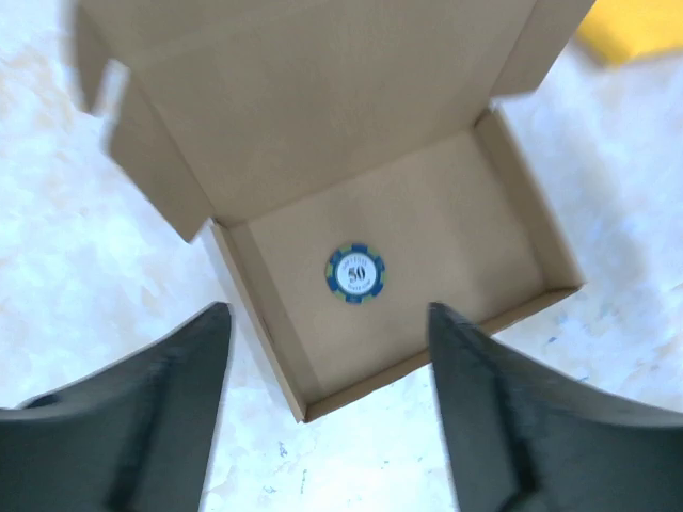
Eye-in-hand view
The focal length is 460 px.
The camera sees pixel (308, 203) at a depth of 32 cm.
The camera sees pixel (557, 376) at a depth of 9 cm.
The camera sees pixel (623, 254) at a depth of 33 cm.
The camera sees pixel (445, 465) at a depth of 30 cm.
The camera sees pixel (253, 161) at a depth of 24 cm.
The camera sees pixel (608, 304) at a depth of 33 cm.
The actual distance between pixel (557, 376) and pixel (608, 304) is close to 28 cm.
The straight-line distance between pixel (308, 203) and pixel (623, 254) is 23 cm.
